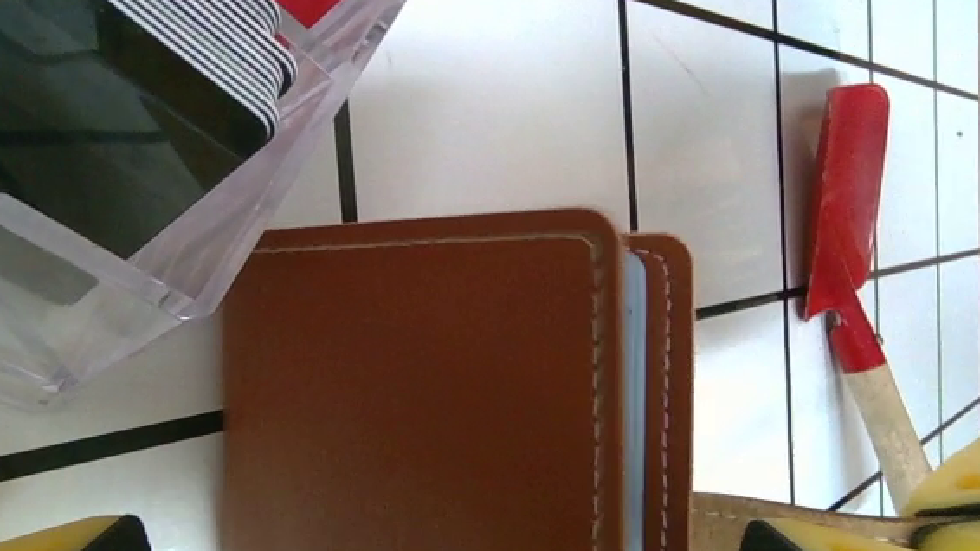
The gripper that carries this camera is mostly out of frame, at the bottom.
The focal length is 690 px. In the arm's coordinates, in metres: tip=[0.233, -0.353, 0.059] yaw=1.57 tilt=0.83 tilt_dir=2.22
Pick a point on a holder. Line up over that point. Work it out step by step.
Holder: pixel (406, 454)
Where the gripper would land: (410, 536)
Gap right in the image ~ -0.003 m
Gap up in the image ~ 0.012 m
Image right, in the arm's axes = (cos(yaw), sin(yaw)) = (cos(1.57), sin(1.57)) = (0.001, 1.000)
Image up, in the arm's axes = (-sin(yaw), cos(yaw)) = (-1.000, 0.001)
Move = gap right * image right + gap up * image up = -0.003 * (0.001, 1.000) + 0.012 * (-1.000, 0.001) = (-0.012, -0.003) m
Target = tip + move = (0.233, -0.353) + (-0.012, -0.003) = (0.221, -0.356) m
Distance to move = sqrt((-0.012)**2 + (-0.003)**2) = 0.012 m
Lined up to begin with (within 0.02 m)? 0.012 < 0.02, so yes
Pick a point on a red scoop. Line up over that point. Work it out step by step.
Red scoop: pixel (845, 212)
Where the gripper would land: (410, 536)
Gap right in the image ~ 0.246 m
Gap up in the image ~ 0.069 m
Image right, in the arm's axes = (cos(yaw), sin(yaw)) = (cos(1.57), sin(1.57)) = (0.001, 1.000)
Image up, in the arm's axes = (-sin(yaw), cos(yaw)) = (-1.000, 0.001)
Move = gap right * image right + gap up * image up = 0.246 * (0.001, 1.000) + 0.069 * (-1.000, 0.001) = (-0.069, 0.246) m
Target = tip + move = (0.233, -0.353) + (-0.069, 0.246) = (0.164, -0.107) m
Distance to move = sqrt((-0.069)**2 + 0.246**2) = 0.255 m
Lined up to begin with (within 0.02 m)? 0.255 >= 0.02, so no
